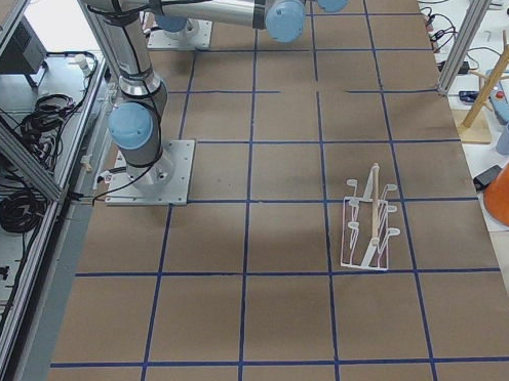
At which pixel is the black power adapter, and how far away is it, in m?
(480, 181), 1.254 m
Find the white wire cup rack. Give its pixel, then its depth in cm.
(365, 233), 111.8 cm
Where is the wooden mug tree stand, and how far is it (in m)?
(475, 127), 1.406 m
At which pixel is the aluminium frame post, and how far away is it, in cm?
(480, 4), 112.0 cm
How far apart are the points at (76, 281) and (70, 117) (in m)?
1.59
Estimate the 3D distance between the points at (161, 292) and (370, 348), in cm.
57.4
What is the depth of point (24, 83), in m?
2.39
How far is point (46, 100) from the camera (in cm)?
230.3
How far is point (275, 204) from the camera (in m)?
1.18
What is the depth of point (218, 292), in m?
1.03
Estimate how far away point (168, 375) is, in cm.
93.1
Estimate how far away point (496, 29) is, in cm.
174.0
